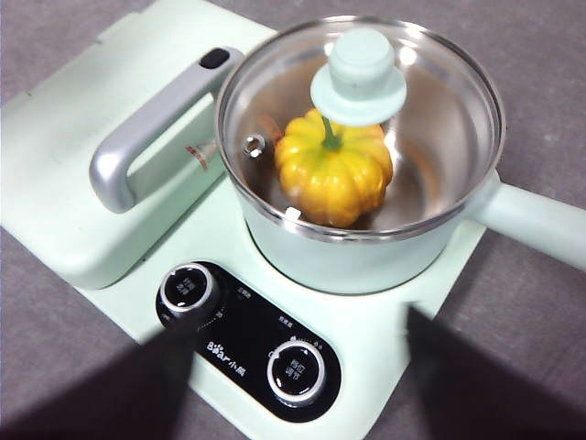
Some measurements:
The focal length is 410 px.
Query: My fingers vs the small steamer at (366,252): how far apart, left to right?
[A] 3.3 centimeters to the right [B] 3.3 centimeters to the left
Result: [A] 3.3 centimeters to the right
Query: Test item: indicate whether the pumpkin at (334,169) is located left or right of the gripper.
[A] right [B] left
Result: [A] right
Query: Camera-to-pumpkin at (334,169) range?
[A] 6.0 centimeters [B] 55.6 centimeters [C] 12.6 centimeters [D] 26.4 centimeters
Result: [D] 26.4 centimeters
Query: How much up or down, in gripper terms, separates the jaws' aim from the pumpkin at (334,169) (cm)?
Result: 0.6 centimeters up
